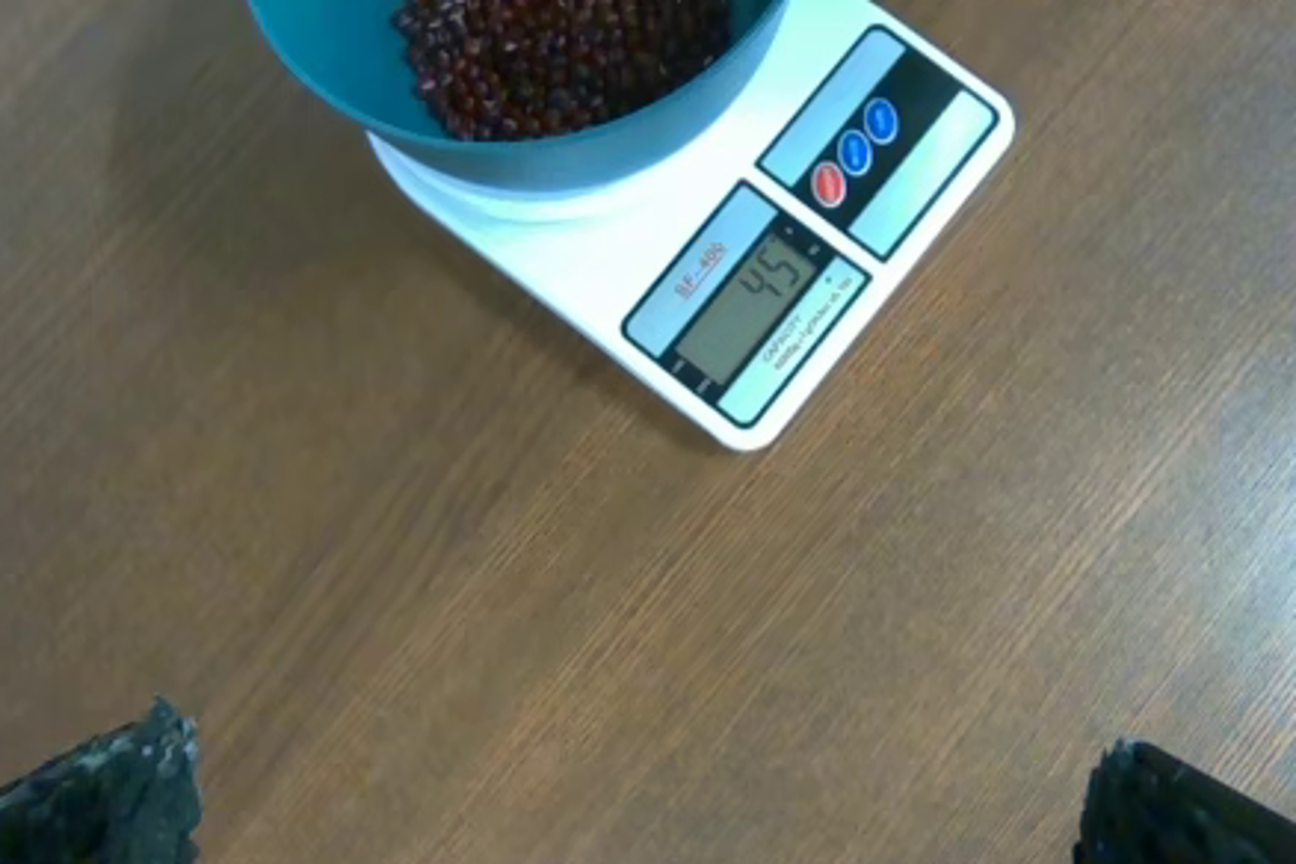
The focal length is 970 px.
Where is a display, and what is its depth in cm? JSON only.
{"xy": [776, 270], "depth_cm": 32.1}
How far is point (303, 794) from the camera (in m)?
0.322
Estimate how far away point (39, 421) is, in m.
0.364
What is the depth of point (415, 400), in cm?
34.7
